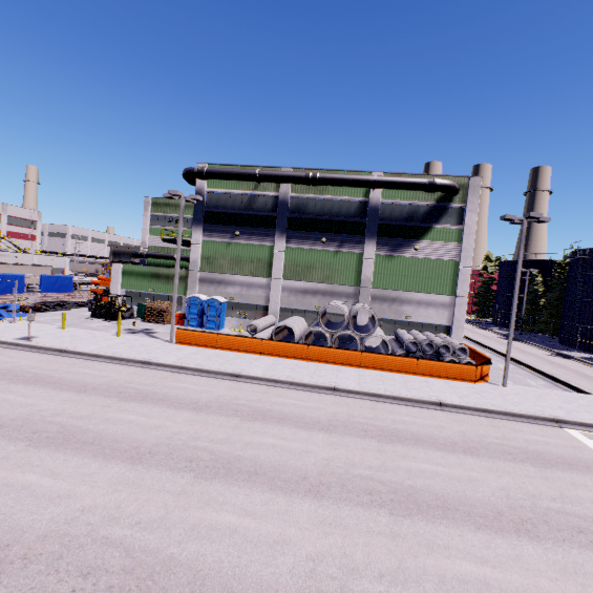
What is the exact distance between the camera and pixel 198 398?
46.8 feet

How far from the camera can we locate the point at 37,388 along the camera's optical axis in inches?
542

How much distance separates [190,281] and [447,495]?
27.7m

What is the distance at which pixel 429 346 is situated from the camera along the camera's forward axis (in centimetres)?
2414

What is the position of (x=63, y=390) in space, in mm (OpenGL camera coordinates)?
(-9370, -3794, -13780)

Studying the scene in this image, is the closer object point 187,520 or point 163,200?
point 187,520

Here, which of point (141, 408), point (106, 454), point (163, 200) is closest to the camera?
point (106, 454)

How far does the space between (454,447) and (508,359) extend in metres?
10.2

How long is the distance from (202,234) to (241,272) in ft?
17.1

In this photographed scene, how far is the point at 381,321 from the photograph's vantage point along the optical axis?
29.4 m

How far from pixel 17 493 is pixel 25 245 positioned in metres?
89.8

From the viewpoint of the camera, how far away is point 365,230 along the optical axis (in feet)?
95.4

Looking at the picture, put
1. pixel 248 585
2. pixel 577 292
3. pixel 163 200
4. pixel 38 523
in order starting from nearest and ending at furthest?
pixel 248 585 < pixel 38 523 < pixel 577 292 < pixel 163 200

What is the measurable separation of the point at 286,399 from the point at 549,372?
911 inches

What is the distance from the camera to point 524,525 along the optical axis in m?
8.05

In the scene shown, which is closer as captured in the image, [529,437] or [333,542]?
[333,542]

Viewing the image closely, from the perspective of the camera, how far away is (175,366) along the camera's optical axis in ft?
58.6

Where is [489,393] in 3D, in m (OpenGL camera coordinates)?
(10.42, -5.18, -17.90)

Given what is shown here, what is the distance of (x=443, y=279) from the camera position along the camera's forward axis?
28.3m

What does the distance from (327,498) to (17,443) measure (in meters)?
8.83

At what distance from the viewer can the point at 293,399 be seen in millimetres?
15117

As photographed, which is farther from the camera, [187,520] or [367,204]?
[367,204]

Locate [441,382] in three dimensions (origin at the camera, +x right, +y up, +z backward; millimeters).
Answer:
(8328, -4915, -19117)
